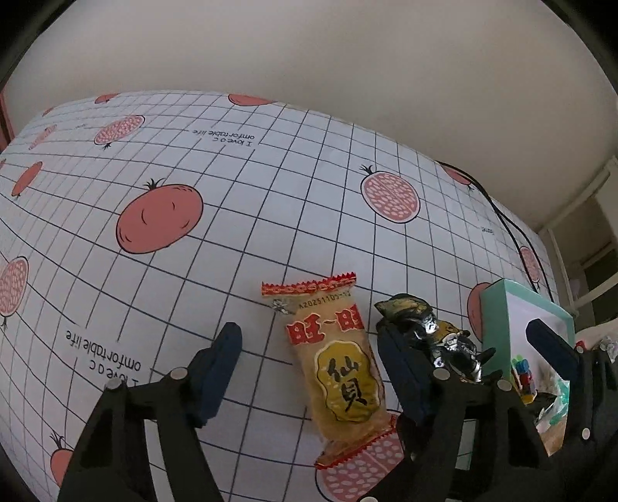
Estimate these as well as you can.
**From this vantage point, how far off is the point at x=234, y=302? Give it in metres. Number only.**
0.133

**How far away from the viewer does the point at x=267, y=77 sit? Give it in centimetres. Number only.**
28.2

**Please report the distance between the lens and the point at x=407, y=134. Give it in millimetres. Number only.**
325

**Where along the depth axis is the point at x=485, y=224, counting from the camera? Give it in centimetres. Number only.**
23.8

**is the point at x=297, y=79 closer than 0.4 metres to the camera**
yes

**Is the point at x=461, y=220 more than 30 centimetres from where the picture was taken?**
no

